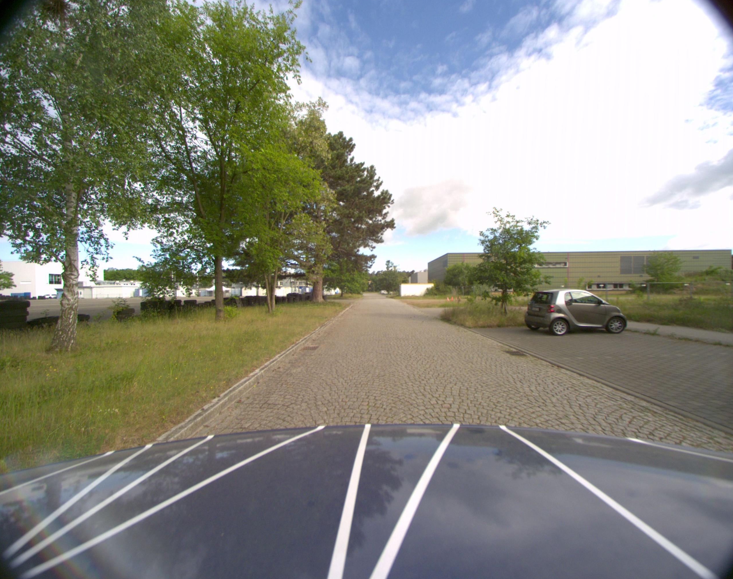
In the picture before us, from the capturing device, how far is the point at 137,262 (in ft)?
38.5

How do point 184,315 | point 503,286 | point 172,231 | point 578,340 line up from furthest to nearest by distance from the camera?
point 184,315, point 503,286, point 172,231, point 578,340

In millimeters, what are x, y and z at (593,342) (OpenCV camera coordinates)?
(7086, 1668, 8078)

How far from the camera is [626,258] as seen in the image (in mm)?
62592

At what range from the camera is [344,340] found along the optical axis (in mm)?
9033

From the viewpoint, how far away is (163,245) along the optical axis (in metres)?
10.8

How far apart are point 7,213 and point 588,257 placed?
83.7m

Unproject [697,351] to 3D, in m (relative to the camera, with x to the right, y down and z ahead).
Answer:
(8.62, 1.61, 6.71)

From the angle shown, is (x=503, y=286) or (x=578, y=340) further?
(x=503, y=286)

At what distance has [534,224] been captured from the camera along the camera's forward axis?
11.7m

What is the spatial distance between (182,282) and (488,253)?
14.6 metres

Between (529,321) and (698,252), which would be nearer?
(529,321)

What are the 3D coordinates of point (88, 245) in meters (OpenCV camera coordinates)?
(-8.02, -1.28, 7.68)

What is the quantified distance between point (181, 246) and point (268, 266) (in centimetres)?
351

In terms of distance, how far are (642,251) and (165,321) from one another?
3598 inches

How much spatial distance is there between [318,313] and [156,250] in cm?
802

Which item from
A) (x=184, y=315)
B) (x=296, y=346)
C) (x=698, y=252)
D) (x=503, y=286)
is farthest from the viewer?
(x=698, y=252)

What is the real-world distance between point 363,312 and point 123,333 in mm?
14094

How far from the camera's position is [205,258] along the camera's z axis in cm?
931

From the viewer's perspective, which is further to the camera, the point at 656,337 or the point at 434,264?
the point at 434,264

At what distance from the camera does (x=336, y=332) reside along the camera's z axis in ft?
35.8

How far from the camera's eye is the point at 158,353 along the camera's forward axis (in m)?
6.16

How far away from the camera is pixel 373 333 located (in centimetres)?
1030
